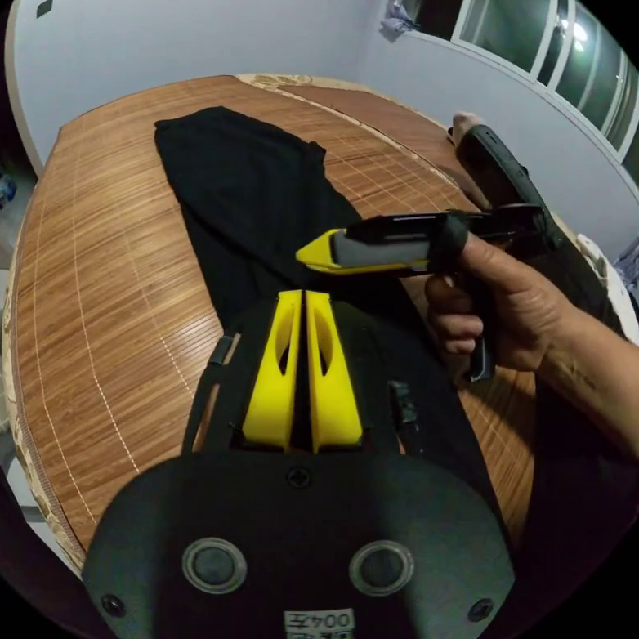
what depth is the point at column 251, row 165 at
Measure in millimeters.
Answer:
~335 millimetres
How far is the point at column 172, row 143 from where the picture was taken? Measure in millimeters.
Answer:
~332 millimetres
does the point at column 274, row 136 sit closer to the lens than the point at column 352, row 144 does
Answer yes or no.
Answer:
Yes
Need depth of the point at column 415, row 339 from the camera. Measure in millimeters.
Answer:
~266 millimetres
